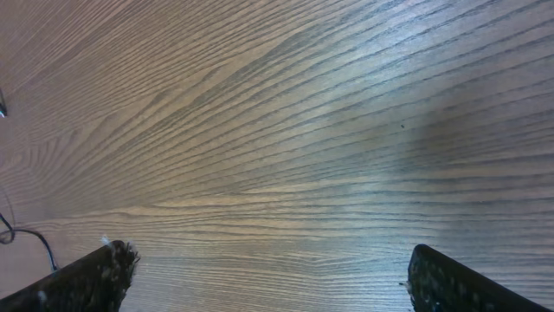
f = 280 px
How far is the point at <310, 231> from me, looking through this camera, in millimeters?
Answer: 256 millimeters.
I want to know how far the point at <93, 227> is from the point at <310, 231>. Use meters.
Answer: 0.356 meters.
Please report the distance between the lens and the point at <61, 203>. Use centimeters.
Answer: 45.1 centimeters.
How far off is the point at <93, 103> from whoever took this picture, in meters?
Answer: 0.353 meters.
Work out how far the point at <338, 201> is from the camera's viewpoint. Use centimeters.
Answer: 23.6 centimeters.
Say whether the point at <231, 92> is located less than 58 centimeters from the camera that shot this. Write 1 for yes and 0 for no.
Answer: 1
